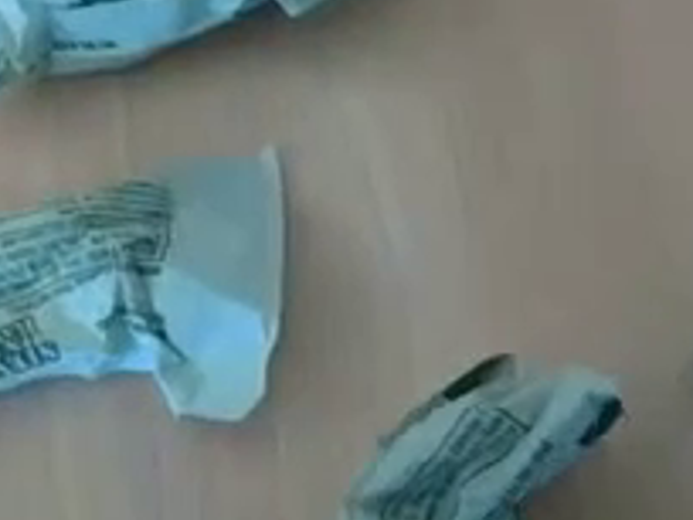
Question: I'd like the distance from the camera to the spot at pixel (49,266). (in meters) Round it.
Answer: About 0.12 meters

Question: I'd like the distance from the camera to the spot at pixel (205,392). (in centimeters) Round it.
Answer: About 11 centimeters

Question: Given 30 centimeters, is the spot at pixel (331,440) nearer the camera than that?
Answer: Yes

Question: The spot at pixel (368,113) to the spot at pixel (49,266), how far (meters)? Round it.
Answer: About 0.04 meters

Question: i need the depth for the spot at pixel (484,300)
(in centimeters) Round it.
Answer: About 12 centimeters

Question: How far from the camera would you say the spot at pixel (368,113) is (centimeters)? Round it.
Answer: About 12 centimeters

